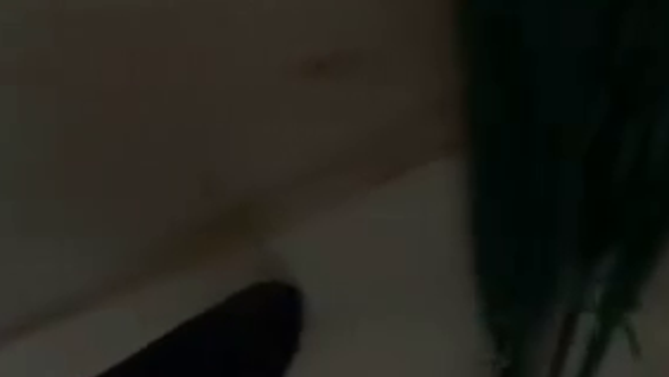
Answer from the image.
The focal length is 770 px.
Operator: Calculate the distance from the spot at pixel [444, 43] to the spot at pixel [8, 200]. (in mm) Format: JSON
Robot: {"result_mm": 57}
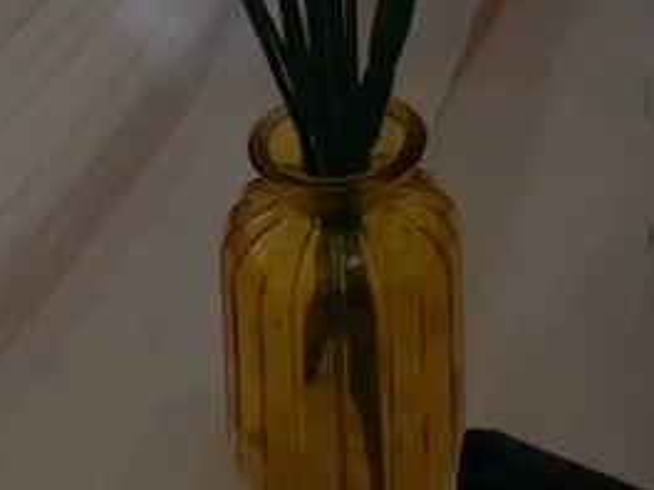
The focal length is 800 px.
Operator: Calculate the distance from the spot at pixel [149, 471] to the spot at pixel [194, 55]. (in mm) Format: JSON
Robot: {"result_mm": 256}
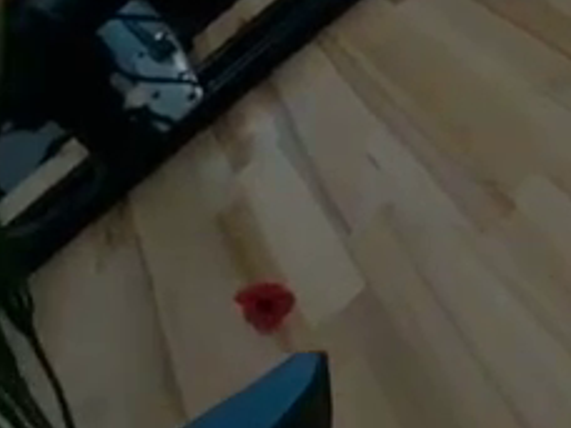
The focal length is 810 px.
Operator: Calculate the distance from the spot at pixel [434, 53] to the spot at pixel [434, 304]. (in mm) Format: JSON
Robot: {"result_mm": 228}
